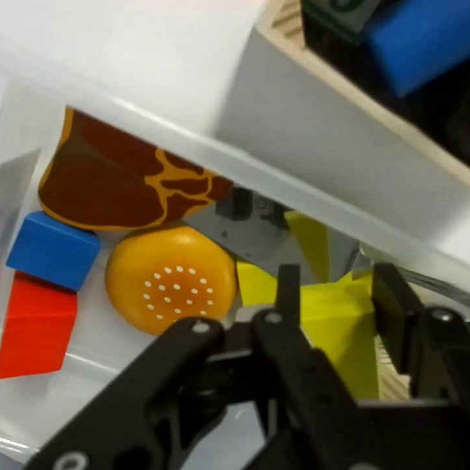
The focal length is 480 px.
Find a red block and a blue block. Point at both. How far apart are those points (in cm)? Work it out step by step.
Red block: at (38, 326), depth ≈ 23.4 cm
Blue block: at (54, 252), depth ≈ 23.0 cm
Offset in the image plane ≈ 3.7 cm
Depth offset = 23.4 - 23.0 = 0.4 cm
Straight-line distance = sqrt(offset in the image plane^2 + depth offset^2) = sqrt(3.7^2 + 0.4^2) = 3.7 cm
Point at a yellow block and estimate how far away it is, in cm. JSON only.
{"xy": [343, 326], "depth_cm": 16.2}
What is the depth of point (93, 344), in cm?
30.2
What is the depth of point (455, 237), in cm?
26.0
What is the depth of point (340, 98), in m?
0.227
